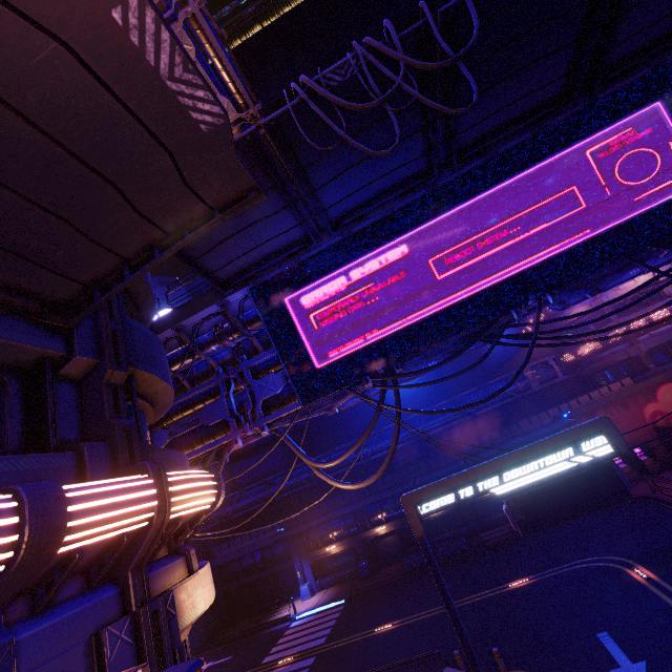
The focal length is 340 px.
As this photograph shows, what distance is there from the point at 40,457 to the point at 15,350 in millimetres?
1718

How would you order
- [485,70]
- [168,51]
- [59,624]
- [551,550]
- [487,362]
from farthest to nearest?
[487,362] > [551,550] > [485,70] > [59,624] > [168,51]

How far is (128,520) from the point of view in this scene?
14.9 ft

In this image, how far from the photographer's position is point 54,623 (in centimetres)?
398

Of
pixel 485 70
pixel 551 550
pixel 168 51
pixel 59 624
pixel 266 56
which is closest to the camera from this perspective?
pixel 168 51

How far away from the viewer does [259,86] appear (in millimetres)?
59219

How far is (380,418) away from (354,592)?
65.6 feet

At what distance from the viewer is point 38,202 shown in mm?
4250

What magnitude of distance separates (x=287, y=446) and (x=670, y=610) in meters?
32.3

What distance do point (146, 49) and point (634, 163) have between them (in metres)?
12.1

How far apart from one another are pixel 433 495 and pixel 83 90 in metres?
9.66

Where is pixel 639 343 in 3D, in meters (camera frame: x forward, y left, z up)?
(27.88, -25.22, -0.65)

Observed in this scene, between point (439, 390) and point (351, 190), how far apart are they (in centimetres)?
4571

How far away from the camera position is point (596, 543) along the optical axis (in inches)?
741

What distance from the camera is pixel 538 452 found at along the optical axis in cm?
807

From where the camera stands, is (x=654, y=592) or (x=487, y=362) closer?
(x=654, y=592)

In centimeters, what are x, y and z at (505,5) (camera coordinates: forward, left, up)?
(722, -365, 710)

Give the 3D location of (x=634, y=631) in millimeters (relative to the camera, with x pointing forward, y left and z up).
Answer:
(11844, -10530, -10419)

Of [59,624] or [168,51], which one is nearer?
[168,51]

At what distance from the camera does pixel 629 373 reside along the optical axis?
93.5 ft

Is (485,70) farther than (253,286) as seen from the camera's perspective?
No

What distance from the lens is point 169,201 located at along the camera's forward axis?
4.92 m

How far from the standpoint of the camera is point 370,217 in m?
10.9
